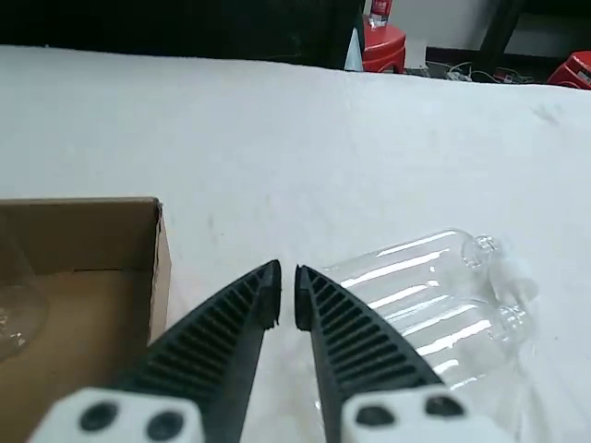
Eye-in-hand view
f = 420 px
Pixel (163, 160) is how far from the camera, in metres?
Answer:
About 0.312 m from the camera.
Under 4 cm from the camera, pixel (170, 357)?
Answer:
No
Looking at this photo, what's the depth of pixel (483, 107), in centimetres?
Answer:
Its depth is about 42.3 cm.
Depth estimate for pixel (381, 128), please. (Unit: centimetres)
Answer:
Depth: 37.4 cm.
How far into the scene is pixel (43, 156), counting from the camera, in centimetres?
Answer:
About 30.0 cm.
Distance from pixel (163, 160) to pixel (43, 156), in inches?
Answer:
About 3.3 in.
